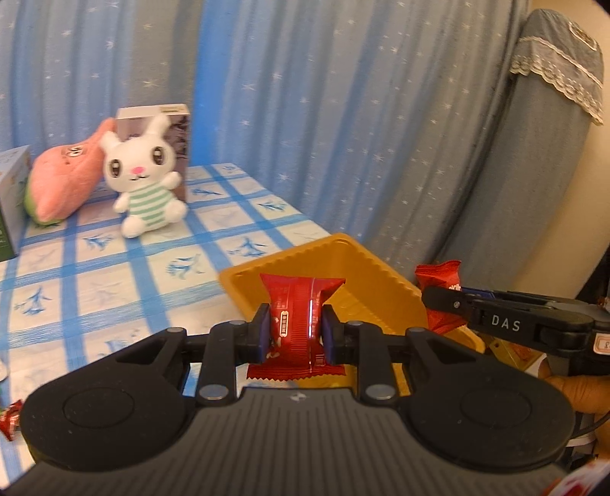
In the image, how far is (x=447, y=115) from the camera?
36.84 inches

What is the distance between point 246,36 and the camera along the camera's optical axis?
1.880ft

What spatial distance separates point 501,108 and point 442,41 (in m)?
0.391

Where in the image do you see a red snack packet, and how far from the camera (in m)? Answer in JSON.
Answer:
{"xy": [295, 305], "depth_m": 0.139}

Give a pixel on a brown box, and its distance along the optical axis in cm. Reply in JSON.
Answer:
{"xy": [181, 140], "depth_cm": 45.9}

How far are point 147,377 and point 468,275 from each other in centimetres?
126.7

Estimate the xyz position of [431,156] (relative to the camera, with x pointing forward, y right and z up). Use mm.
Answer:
(1032, 539, 342)

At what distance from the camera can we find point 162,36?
44.6cm

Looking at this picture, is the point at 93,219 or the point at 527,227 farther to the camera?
the point at 527,227

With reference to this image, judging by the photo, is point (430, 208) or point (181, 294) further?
point (430, 208)

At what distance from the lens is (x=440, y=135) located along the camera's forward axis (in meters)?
0.982

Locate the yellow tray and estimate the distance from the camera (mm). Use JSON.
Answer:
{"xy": [385, 278], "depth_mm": 375}

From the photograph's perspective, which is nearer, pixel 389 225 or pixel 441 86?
pixel 441 86

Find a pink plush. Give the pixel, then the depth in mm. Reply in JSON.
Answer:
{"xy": [61, 176], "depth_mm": 354}

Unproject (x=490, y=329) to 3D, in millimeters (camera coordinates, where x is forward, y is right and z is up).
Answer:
(138, 116, -53)

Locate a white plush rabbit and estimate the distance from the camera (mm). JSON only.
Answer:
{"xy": [142, 179], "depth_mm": 385}

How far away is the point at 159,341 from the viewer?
8.3 cm

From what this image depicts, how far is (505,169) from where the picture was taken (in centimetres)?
84.3

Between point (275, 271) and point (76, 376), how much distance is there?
0.996ft

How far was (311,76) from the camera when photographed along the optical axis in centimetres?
68.0

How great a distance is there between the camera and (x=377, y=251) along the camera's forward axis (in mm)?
1290

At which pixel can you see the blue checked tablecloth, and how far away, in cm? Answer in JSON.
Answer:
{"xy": [114, 267], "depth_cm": 35.1}

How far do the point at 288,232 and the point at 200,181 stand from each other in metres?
0.265
